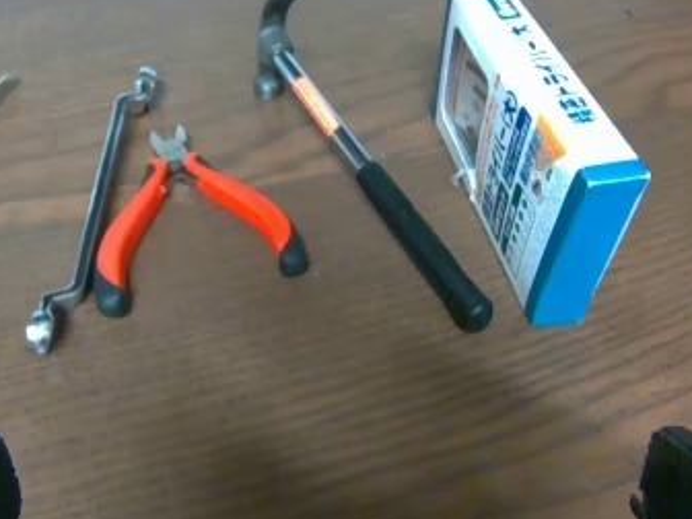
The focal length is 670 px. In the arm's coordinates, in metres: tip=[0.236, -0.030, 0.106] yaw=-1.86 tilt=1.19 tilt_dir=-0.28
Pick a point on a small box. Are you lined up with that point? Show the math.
Small box: at (552, 178)
Where the gripper would land if lowered straight down: below the picture
Offset right in the picture ≈ 0.076 m
Offset up in the picture ≈ 0.125 m
Picture right, in the arm's axes = (cos(yaw), sin(yaw)) = (cos(-1.86), sin(-1.86)) = (-0.285, -0.958)
Picture up, in the arm's axes = (-sin(yaw), cos(yaw)) = (0.958, -0.285)
Move = offset right × picture right + offset up × picture up = 0.076 × (-0.285, -0.958) + 0.125 × (0.958, -0.285) = (0.098, -0.108) m
Goal = tip + move = (0.236, -0.030) + (0.098, -0.108) = (0.334, -0.138) m
Distance to move = √(0.098² + (-0.108)²) = 0.146 m
Lined up (within 0.02 m)? 0.146 ≥ 0.02, so no
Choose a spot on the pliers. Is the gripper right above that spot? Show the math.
Pliers: at (241, 200)
Where the gripper would land if lowered straight down: below the picture
Offset right in the picture ≈ -0.034 m
Offset up in the picture ≈ 0.167 m
Picture right, in the arm's axes = (cos(yaw), sin(yaw)) = (cos(-1.86), sin(-1.86)) = (-0.285, -0.958)
Picture up, in the arm's axes = (-sin(yaw), cos(yaw)) = (0.958, -0.285)
Move = offset right × picture right + offset up × picture up = -0.034 × (-0.285, -0.958) + 0.167 × (0.958, -0.285) = (0.170, -0.015) m
Goal = tip + move = (0.236, -0.030) + (0.170, -0.015) = (0.406, -0.045) m
Distance to move = √(0.170² + (-0.015)²) = 0.171 m
Lined up (within 0.02 m)? 0.171 ≥ 0.02, so no
